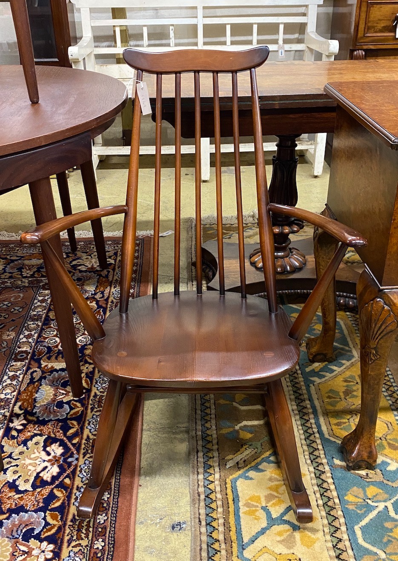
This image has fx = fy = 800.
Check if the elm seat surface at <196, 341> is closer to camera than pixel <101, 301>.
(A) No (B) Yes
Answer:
(B) Yes
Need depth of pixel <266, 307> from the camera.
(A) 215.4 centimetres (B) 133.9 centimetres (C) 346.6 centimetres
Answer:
(A) 215.4 centimetres
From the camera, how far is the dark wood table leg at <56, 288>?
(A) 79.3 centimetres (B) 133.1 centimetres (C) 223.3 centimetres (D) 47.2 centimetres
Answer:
(C) 223.3 centimetres
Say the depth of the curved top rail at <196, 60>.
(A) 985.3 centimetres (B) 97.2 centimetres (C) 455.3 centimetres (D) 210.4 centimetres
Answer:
(D) 210.4 centimetres
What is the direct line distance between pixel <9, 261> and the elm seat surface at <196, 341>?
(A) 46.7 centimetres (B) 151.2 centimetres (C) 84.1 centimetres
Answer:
(B) 151.2 centimetres
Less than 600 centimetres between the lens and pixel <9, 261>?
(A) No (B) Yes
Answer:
(B) Yes
